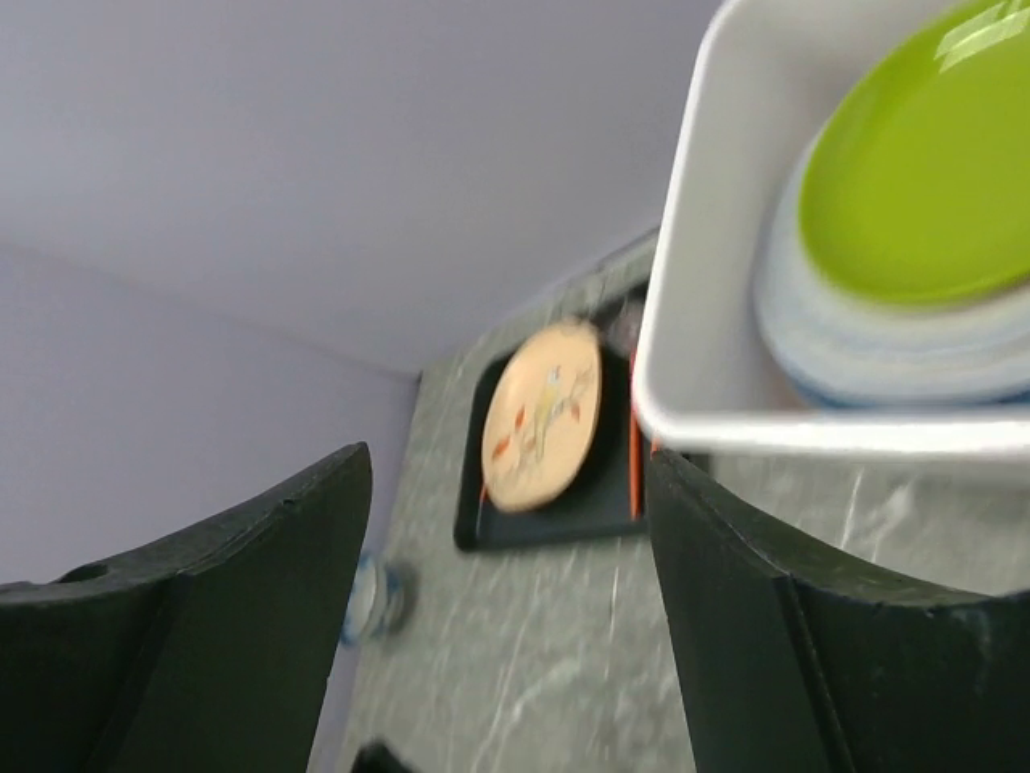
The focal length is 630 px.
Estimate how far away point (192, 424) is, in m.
0.861
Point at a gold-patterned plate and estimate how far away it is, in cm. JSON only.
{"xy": [541, 417], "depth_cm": 67.8}
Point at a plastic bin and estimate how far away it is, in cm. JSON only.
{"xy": [778, 60], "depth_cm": 37.2}
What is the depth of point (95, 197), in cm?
69.6
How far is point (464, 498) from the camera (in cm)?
74.1
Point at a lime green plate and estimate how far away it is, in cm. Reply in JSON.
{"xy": [913, 208], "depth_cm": 28.7}
